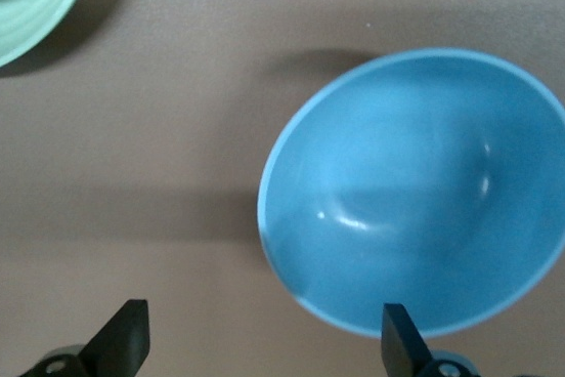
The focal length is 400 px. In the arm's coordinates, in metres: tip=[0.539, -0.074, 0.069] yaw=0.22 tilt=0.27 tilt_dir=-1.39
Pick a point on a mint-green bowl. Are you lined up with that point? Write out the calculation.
Mint-green bowl: at (11, 11)
Going straight down, the gripper lands at: (274, 234)
Gap right in the picture ≈ -0.118 m
Gap up in the picture ≈ 0.125 m
Picture right, in the arm's axes = (cos(yaw), sin(yaw)) = (cos(0.22), sin(0.22)) = (0.976, 0.218)
Picture up, in the arm's axes = (-sin(yaw), cos(yaw)) = (-0.218, 0.976)
Move = gap right × picture right + gap up × picture up = -0.118 × (0.976, 0.218) + 0.125 × (-0.218, 0.976) = (-0.142, 0.096) m
Goal = tip + move = (0.539, -0.074) + (-0.142, 0.096) = (0.397, 0.022) m
Distance to move = √((-0.142)² + 0.096²) = 0.171 m
Lined up (within 0.02 m)? 0.171 ≥ 0.02, so no
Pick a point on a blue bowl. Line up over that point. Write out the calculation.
Blue bowl: at (423, 182)
Going straight down, the gripper lands at: (274, 234)
Gap right in the picture ≈ 0.082 m
Gap up in the picture ≈ 0.034 m
Picture right, in the arm's axes = (cos(yaw), sin(yaw)) = (cos(0.22), sin(0.22)) = (0.976, 0.218)
Picture up, in the arm's axes = (-sin(yaw), cos(yaw)) = (-0.218, 0.976)
Move = gap right × picture right + gap up × picture up = 0.082 × (0.976, 0.218) + 0.034 × (-0.218, 0.976) = (0.073, 0.051) m
Goal = tip + move = (0.539, -0.074) + (0.073, 0.051) = (0.612, -0.023) m
Distance to move = √(0.073² + 0.051²) = 0.089 m
Lined up before moving (within 0.02 m)? 0.089 ≥ 0.02, so no
